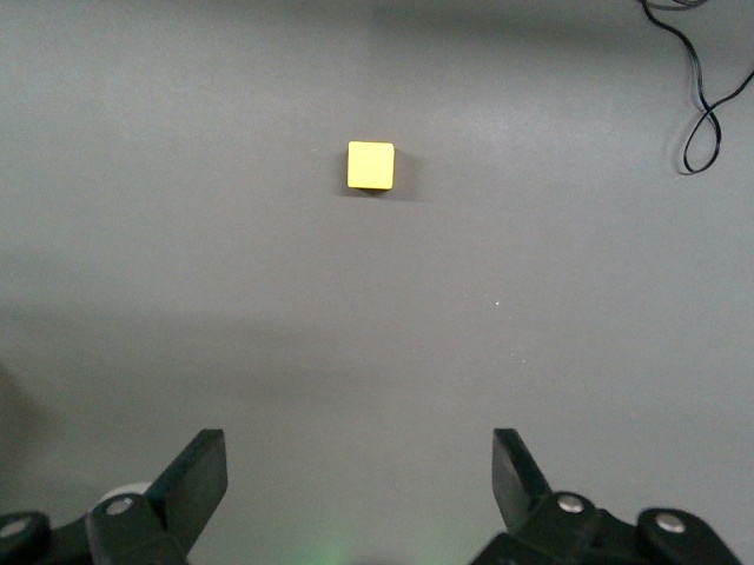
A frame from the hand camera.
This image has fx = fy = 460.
the block width (real) (inches) = 2.1
